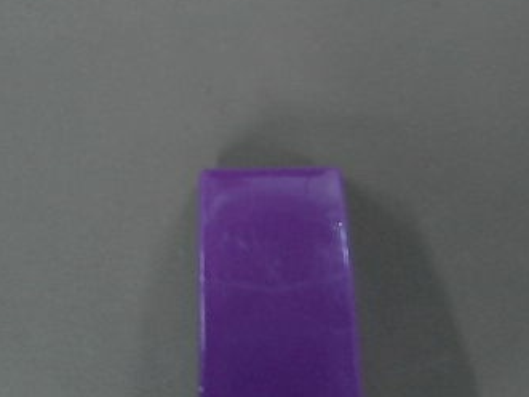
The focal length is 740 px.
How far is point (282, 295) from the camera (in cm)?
14.6
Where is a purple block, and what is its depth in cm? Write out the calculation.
Position in the image: (282, 394)
Edges: (202, 321), (355, 321)
Apparent size = 355 - 202 = 153 px
Real size ≈ 3.0 cm
Distance from the camera = focal length * real size / apparent size = 740 * 3.0 / 153 = 14.5 cm
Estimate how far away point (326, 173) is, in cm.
15.4
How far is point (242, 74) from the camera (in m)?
0.186
